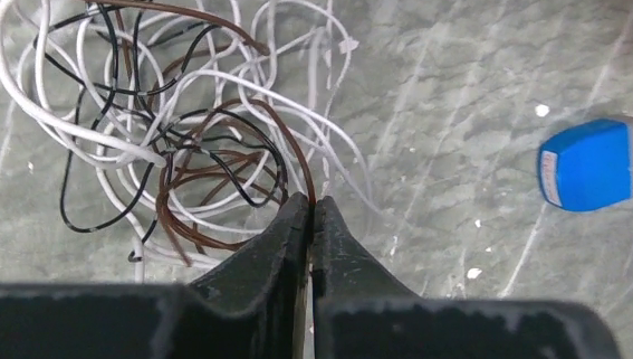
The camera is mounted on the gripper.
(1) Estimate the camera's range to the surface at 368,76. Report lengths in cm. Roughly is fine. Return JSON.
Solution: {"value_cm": 22}
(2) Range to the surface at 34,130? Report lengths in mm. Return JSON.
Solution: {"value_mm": 195}
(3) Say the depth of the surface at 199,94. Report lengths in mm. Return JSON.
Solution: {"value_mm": 206}
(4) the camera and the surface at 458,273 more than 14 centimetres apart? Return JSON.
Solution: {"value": true}
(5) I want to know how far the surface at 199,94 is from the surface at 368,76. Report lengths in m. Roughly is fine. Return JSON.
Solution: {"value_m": 0.08}
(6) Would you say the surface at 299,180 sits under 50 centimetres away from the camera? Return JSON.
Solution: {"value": true}
